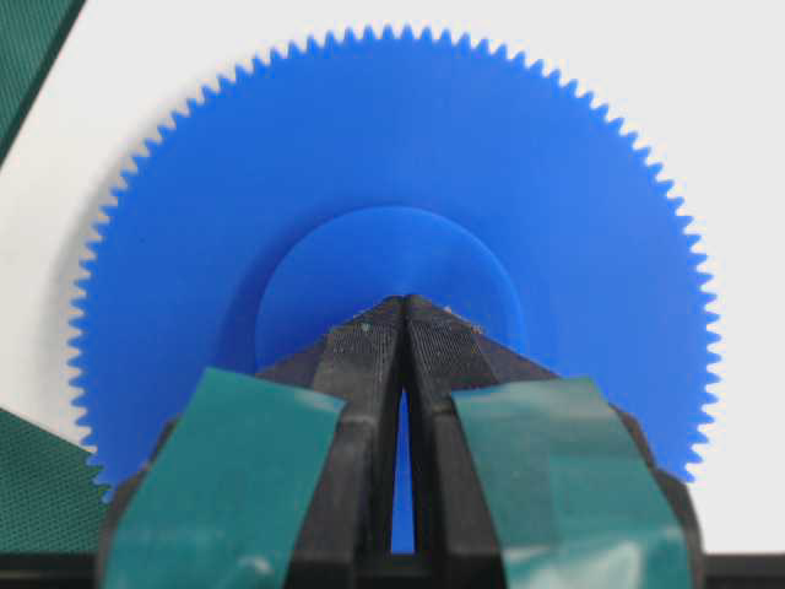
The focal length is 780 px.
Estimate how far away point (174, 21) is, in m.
0.195
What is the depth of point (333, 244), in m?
0.174
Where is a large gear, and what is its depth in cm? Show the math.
Pixel: (464, 152)
Endpoints: (95, 258), (692, 251)
Apparent size = √((692 - 95)² + (258 - 251)²) = 597 px
Actual size ≈ 13.6 cm
Distance from the camera = focal length × actual size / apparent size = 780 × 13.6 / 597 = 17.8 cm
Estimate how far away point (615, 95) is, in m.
0.189
